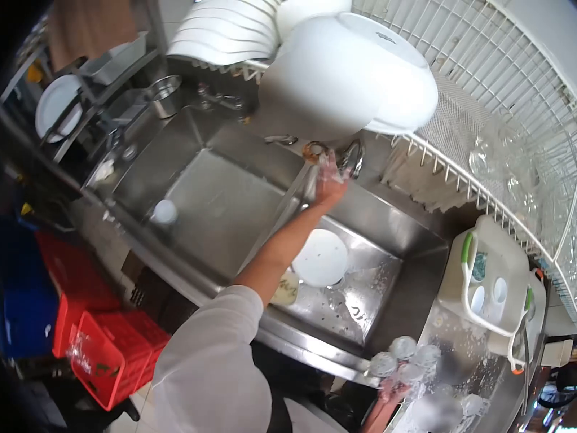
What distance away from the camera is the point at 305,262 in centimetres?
98.4

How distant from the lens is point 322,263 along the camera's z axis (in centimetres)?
99.1

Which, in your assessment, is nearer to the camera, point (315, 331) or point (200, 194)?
point (315, 331)

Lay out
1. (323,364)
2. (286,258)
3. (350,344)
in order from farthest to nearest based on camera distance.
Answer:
(350,344) > (323,364) > (286,258)

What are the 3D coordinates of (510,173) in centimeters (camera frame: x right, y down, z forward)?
(43.7, -9.4, 26.6)

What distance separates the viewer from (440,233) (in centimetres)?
69.8

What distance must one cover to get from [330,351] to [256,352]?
21.8 centimetres

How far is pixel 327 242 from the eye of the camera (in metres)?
0.993

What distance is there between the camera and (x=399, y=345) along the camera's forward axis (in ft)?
1.305

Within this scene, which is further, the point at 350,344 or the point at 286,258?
the point at 350,344

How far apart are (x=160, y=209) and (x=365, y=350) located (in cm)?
120.0

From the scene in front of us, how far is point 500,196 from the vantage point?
10.29 inches

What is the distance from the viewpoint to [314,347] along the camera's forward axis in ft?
1.840

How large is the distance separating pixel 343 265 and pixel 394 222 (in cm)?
35.6

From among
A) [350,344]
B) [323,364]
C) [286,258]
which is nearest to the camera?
[286,258]

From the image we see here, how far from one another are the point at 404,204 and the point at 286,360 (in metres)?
0.672

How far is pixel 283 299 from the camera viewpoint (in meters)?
0.944

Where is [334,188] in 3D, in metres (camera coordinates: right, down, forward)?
(0.127, -0.078, 0.598)

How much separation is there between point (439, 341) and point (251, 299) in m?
0.735

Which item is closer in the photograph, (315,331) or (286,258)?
(286,258)

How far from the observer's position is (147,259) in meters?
0.611

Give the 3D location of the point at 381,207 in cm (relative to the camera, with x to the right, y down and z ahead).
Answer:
(46.9, -4.9, 105.5)

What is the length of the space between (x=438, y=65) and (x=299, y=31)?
41.0cm
